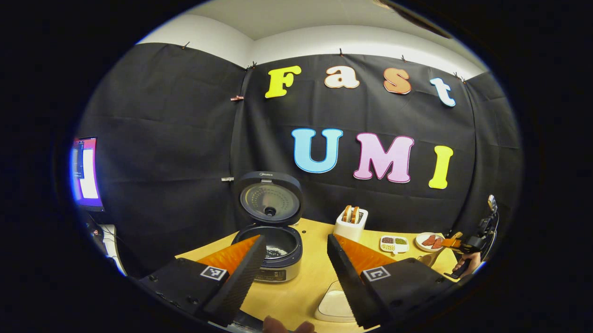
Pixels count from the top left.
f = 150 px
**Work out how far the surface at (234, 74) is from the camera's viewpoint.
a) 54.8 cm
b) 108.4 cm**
b

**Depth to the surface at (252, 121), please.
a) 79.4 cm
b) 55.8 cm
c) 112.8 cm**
c

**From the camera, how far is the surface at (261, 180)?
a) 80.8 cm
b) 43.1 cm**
b

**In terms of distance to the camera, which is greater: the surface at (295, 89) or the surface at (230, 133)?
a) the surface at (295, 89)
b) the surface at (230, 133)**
b

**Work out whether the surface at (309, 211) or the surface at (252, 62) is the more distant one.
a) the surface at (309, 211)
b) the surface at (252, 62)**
b

